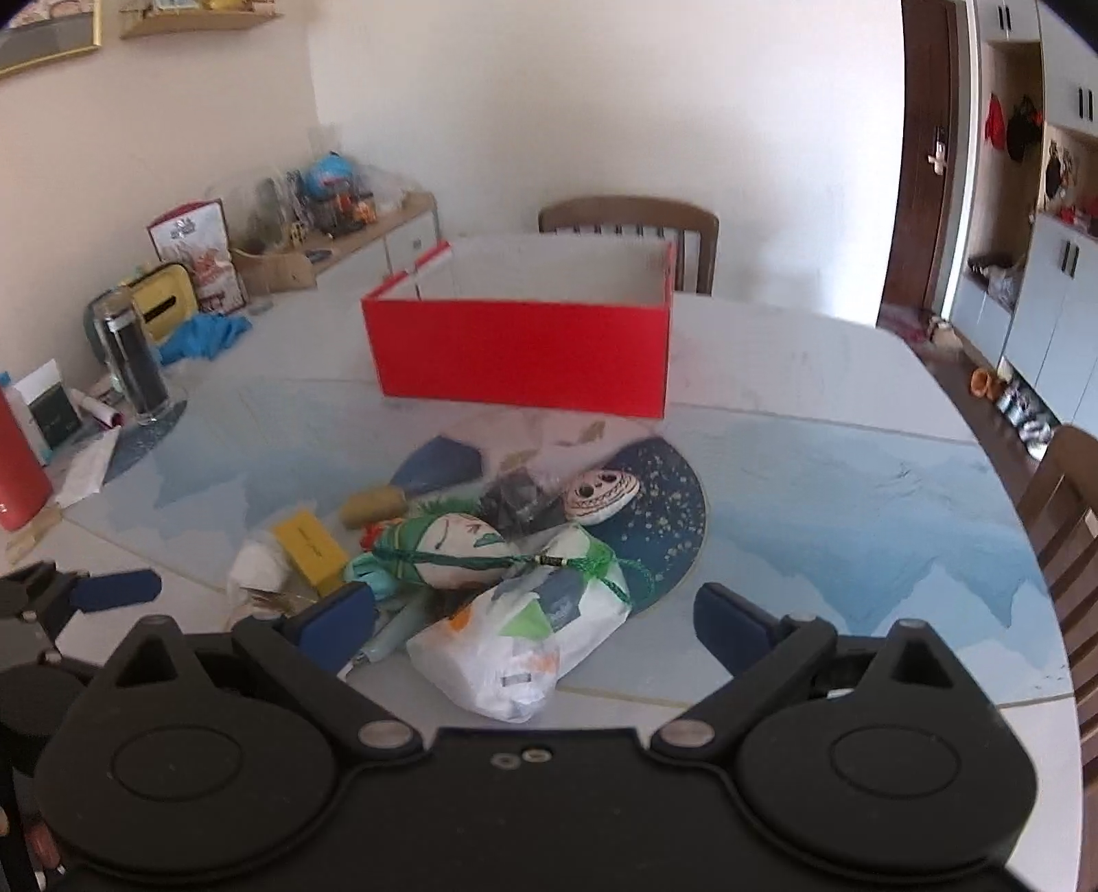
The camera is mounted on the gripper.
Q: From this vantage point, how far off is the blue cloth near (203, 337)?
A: 670 millimeters
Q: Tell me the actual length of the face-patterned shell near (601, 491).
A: 54 millimeters
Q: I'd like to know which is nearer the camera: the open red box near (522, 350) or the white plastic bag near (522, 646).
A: The white plastic bag
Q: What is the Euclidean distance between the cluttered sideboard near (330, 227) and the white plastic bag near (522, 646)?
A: 1235 millimeters
